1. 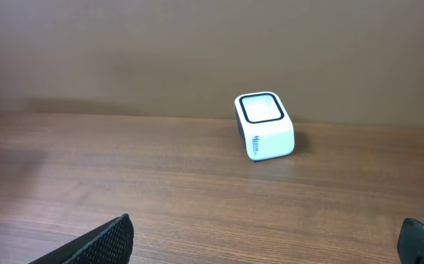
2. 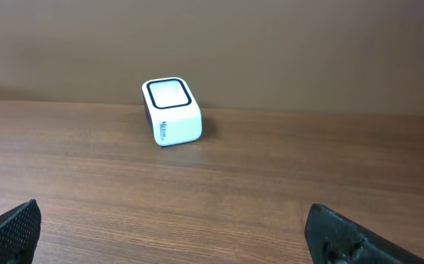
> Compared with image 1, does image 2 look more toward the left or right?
right
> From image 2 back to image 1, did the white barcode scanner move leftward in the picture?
no
